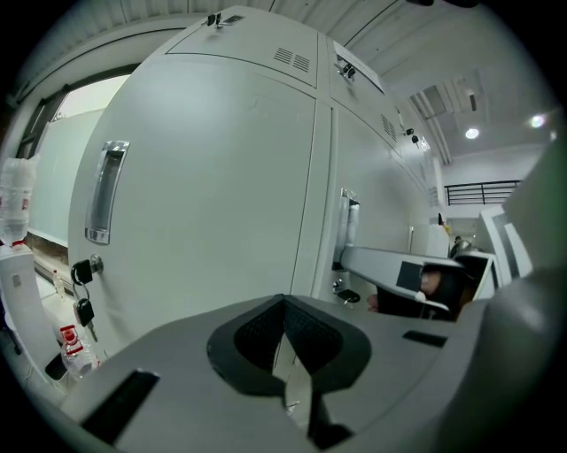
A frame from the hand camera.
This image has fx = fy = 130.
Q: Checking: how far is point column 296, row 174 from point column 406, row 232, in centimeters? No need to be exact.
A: 34
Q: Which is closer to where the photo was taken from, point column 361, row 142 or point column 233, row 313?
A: point column 233, row 313
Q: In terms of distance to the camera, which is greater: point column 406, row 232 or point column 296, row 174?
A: point column 406, row 232
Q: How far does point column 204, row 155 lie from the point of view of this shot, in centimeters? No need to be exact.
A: 11
